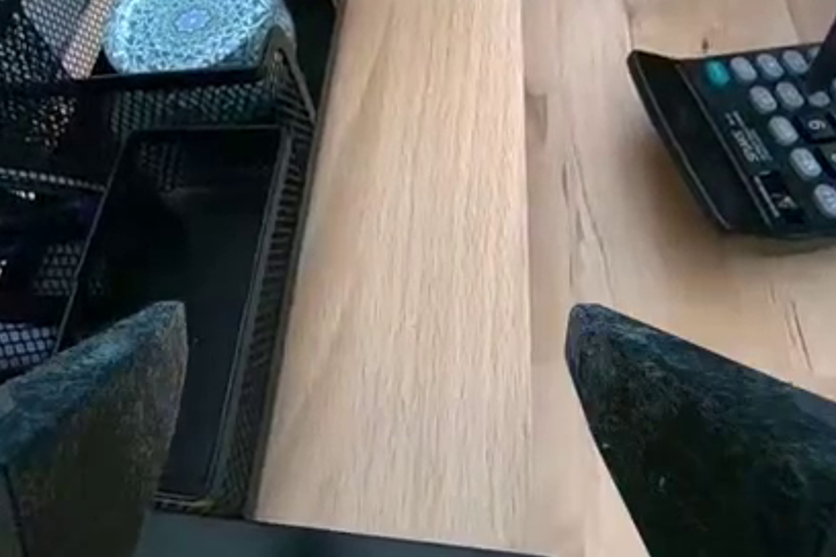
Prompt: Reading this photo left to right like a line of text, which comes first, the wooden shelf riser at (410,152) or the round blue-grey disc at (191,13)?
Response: the round blue-grey disc

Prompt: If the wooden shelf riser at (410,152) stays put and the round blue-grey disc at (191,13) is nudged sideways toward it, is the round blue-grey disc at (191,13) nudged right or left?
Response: right

